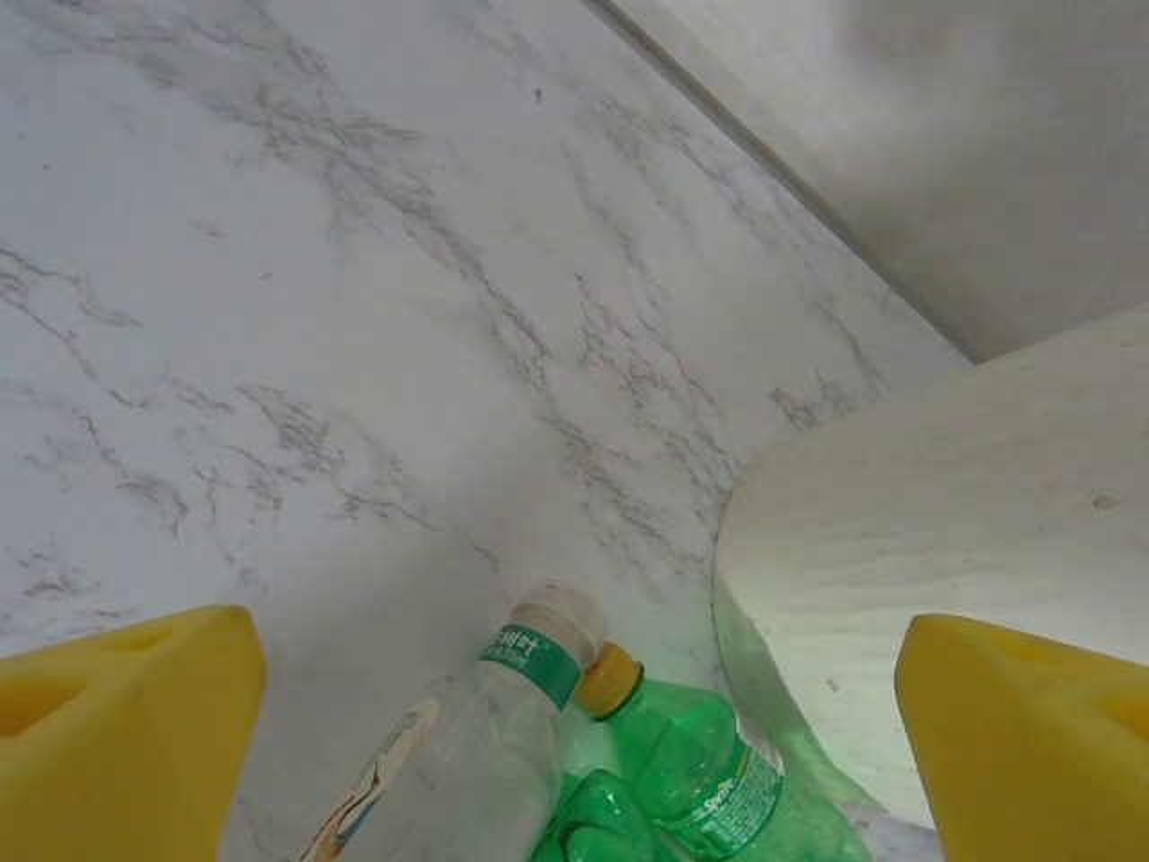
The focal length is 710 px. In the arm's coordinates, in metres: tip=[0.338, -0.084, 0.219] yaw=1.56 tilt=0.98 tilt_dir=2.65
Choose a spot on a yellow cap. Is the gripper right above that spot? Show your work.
Yellow cap: pixel (613, 677)
Where the gripper would land: (261, 646)
Gap right in the picture ~ 0.137 m
Gap up in the picture ~ -0.011 m
Picture right, in the arm's axes = (cos(yaw), sin(yaw)) = (cos(1.56), sin(1.56)) = (0.011, 1.000)
Picture up, in the arm's axes = (-sin(yaw), cos(yaw)) = (-1.000, 0.011)
Move = gap right * picture right + gap up * picture up = 0.137 * (0.011, 1.000) + (-0.011) * (-1.000, 0.011) = (0.013, 0.137) m
Target = tip + move = (0.338, -0.084) + (0.013, 0.137) = (0.351, 0.053) m
Length of the move = sqrt(0.013**2 + 0.137**2) = 0.138 m
Lined up (within 0.02 m)? 0.138 >= 0.02, so no
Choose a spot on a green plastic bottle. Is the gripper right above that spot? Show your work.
Green plastic bottle: pixel (708, 780)
Where the gripper would land: (261, 646)
Gap right in the picture ~ 0.170 m
Gap up in the picture ~ -0.050 m
Picture right, in the arm's axes = (cos(yaw), sin(yaw)) = (cos(1.56), sin(1.56)) = (0.011, 1.000)
Picture up, in the arm's axes = (-sin(yaw), cos(yaw)) = (-1.000, 0.011)
Move = gap right * picture right + gap up * picture up = 0.170 * (0.011, 1.000) + (-0.050) * (-1.000, 0.011) = (0.052, 0.169) m
Target = tip + move = (0.338, -0.084) + (0.052, 0.169) = (0.390, 0.085) m
Length of the move = sqrt(0.052**2 + 0.169**2) = 0.177 m
Lined up (within 0.02 m)? 0.177 >= 0.02, so no
